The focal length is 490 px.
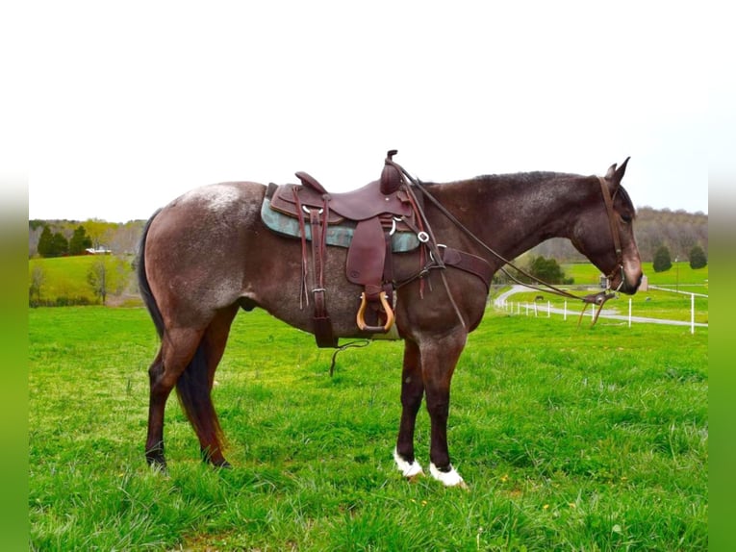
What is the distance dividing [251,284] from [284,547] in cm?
196

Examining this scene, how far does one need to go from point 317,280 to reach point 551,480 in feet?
8.13

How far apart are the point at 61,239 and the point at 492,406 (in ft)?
39.9

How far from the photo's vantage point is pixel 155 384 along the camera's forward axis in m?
4.11

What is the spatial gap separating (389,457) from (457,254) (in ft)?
6.41

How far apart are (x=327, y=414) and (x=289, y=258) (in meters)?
2.21

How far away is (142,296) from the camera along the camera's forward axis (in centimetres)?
435

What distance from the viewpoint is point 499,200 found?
4296 mm

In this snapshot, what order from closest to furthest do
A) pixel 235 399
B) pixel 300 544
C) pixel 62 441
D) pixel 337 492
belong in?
pixel 300 544
pixel 337 492
pixel 62 441
pixel 235 399

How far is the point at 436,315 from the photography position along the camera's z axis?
157 inches

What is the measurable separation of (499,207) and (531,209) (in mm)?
271

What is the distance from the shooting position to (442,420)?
158 inches

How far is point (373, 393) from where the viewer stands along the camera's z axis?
6.40 meters

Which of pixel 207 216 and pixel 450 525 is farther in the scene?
pixel 207 216

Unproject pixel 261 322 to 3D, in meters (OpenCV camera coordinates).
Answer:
(-4.39, 1.92, 20.14)

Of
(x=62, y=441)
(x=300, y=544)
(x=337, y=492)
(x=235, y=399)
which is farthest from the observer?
(x=235, y=399)

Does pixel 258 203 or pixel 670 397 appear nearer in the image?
pixel 258 203

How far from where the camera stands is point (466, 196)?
4312 millimetres

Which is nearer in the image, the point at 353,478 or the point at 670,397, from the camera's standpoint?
the point at 353,478

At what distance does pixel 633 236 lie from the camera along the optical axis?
4228 millimetres

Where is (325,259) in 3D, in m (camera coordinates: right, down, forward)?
(-0.34, -0.14, 3.97)

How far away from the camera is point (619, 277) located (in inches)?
165

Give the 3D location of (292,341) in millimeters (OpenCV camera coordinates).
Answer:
(-2255, 1979, 14705)
